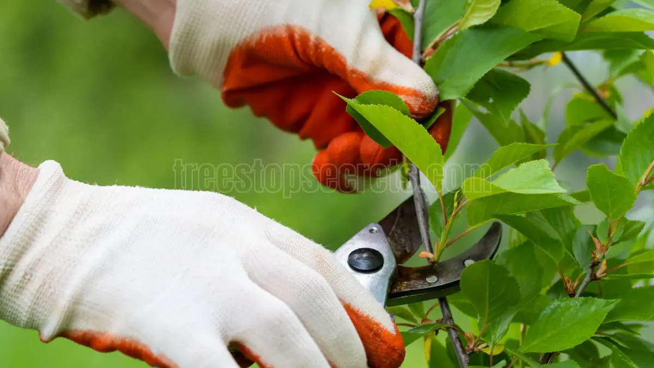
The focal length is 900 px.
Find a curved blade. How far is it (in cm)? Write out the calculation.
Position in the image: (441, 272)
Edges: (386, 303), (500, 238)
Size in the image = √((500 - 386)² + (303 - 238)²) = 131 px
Physical size ≈ 6.1 cm
Distance from the camera = focal length × physical size / size in the image = 900 × 6.1 / 131 = 41.9 cm
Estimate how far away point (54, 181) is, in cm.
40.1
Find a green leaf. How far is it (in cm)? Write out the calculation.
Position in the image: (473, 57)
Edges: (434, 79), (521, 31)
Size in the image = √((521 - 434)² + (79 - 31)²) = 99 px
Physical size ≈ 4.6 cm
Distance from the camera = focal length × physical size / size in the image = 900 × 4.6 / 99 = 41.8 cm
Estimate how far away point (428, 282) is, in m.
0.414
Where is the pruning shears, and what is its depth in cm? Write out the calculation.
Position in the image: (398, 249)
Edges: (334, 254), (490, 257)
Size in the image = √((490 - 334)² + (257 - 254)²) = 156 px
Physical size ≈ 7.4 cm
Distance from the camera = focal length × physical size / size in the image = 900 × 7.4 / 156 = 42.7 cm
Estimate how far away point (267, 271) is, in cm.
38.2
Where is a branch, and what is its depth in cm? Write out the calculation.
Position in the image: (579, 292)
Edges: (543, 362), (593, 264)
Size in the image = √((593 - 543)² + (362 - 264)²) = 110 px
Physical size ≈ 4.7 cm
Distance from the camera = focal length × physical size / size in the image = 900 × 4.7 / 110 = 38.5 cm
